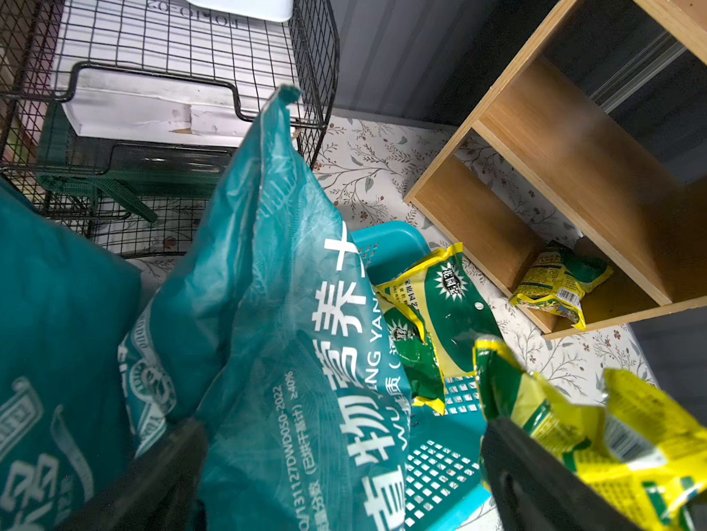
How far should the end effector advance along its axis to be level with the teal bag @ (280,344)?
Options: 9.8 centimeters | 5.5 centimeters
5.5 centimeters
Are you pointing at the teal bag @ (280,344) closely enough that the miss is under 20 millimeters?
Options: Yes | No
No
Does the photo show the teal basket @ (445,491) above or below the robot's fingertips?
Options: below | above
below
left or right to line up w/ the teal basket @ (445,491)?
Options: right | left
right
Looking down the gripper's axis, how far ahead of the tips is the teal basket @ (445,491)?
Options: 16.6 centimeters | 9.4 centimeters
9.4 centimeters
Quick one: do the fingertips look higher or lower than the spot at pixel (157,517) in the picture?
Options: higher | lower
higher
